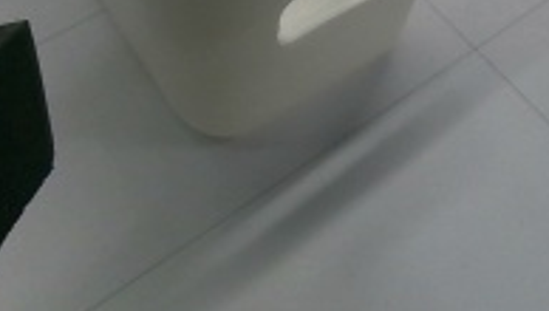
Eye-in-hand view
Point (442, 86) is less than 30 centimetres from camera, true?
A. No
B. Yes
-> B. Yes
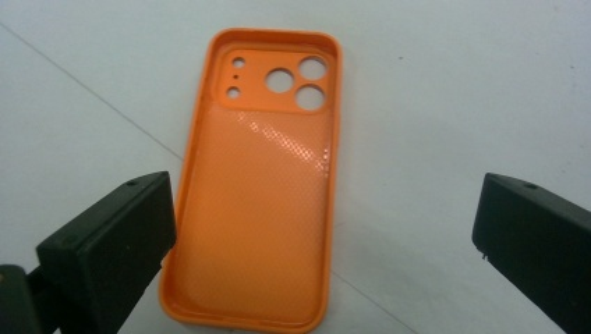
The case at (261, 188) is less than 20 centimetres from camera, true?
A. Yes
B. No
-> A. Yes
